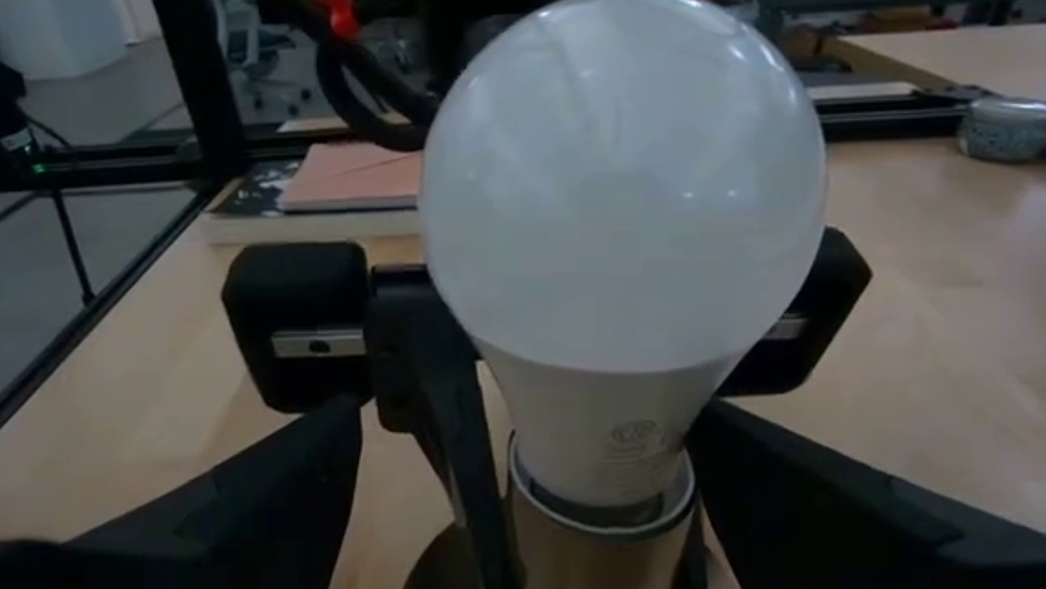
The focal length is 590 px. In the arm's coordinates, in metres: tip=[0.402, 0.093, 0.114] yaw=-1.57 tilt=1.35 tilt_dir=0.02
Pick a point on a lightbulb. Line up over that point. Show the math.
Lightbulb: at (622, 201)
Where the gripper would land: (524, 416)
Gap right in the image ~ 0.011 m
Gap up in the image ~ -0.019 m (as if seen from straight overhead; perspective puts the point's pixel above the landing spot)
Image right, in the arm's axes = (cos(yaw), sin(yaw)) = (cos(-1.57), sin(-1.57)) = (0.001, -1.000)
Image up, in the arm's axes = (-sin(yaw), cos(yaw)) = (1.000, 0.001)
Move = gap right * image right + gap up * image up = 0.011 * (0.001, -1.000) + (-0.019) * (1.000, 0.001) = (-0.019, -0.011) m
New position = tip + move = (0.402, 0.093) + (-0.019, -0.011) = (0.383, 0.082) m
Length of the move = sqrt((-0.019)**2 + (-0.011)**2) = 0.022 m
Lined up already (within 0.02 m)? 0.022 >= 0.02, so no
